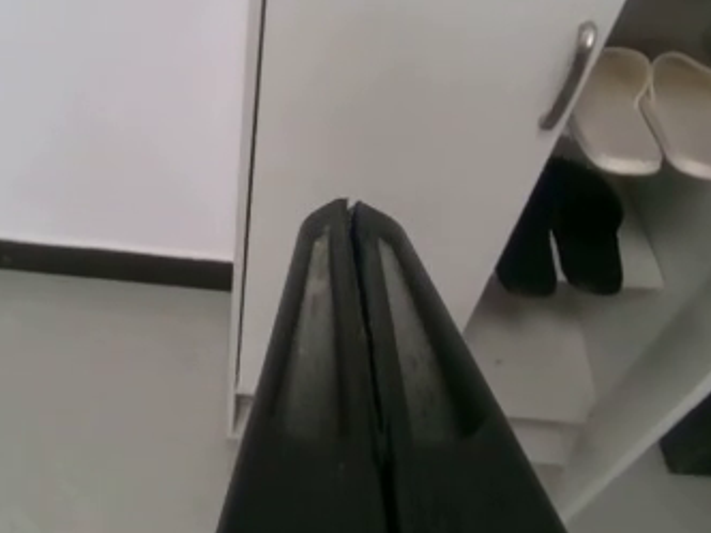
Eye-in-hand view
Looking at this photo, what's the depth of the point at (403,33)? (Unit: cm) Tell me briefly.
Approximately 41 cm.
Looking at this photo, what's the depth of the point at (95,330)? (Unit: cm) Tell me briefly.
Approximately 90 cm.
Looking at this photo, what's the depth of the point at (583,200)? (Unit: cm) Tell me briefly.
Approximately 73 cm.
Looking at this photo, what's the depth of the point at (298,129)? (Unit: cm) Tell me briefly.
Approximately 46 cm.
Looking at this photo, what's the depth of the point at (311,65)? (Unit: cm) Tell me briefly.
Approximately 42 cm.
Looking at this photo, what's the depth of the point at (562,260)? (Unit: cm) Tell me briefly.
Approximately 71 cm.
